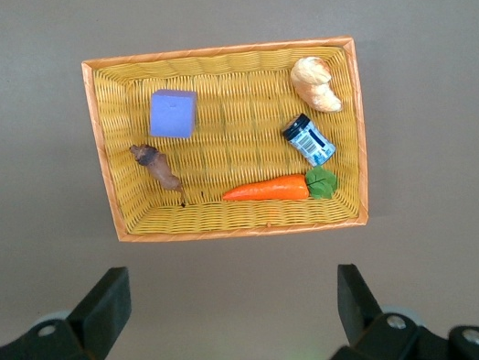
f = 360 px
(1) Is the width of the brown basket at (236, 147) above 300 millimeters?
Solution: yes
